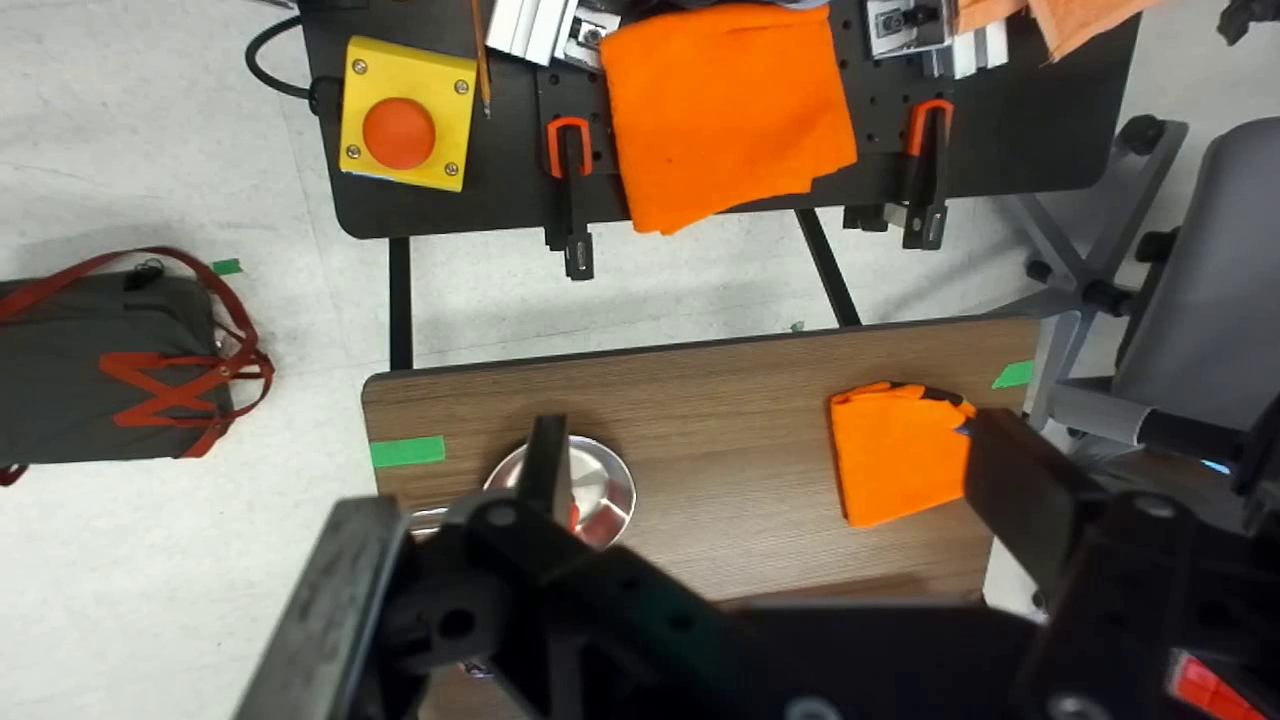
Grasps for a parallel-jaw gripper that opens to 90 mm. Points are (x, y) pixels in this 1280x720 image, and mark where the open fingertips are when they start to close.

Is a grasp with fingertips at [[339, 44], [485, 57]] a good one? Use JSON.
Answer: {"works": true}

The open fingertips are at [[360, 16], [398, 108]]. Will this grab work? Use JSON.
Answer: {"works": false, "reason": "blocked"}

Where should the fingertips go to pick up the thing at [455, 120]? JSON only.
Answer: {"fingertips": [[330, 96], [482, 126]]}

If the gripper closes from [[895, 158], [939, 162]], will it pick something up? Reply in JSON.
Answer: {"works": true}

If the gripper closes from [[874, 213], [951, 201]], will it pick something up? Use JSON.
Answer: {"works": true}

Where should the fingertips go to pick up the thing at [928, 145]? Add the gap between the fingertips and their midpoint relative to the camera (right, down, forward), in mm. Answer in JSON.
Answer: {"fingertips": [[879, 178], [951, 173]], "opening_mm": 62, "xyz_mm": [206, -140, 553]}

